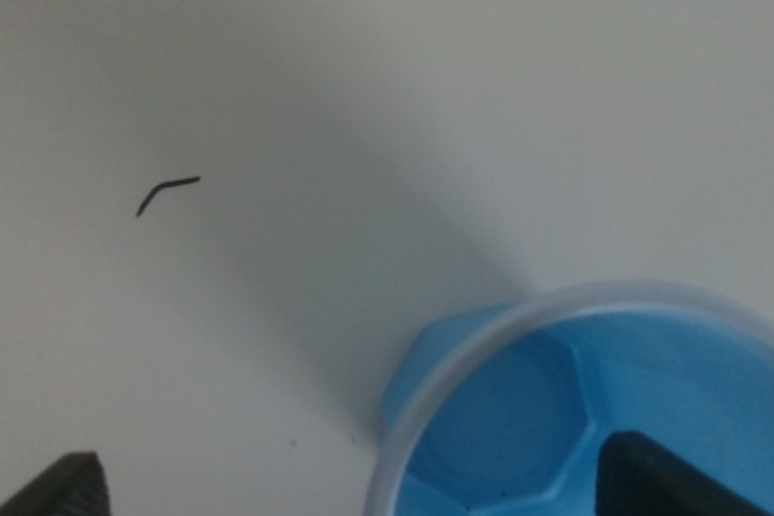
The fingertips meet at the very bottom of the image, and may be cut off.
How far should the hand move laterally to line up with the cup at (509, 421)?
0.036 m right
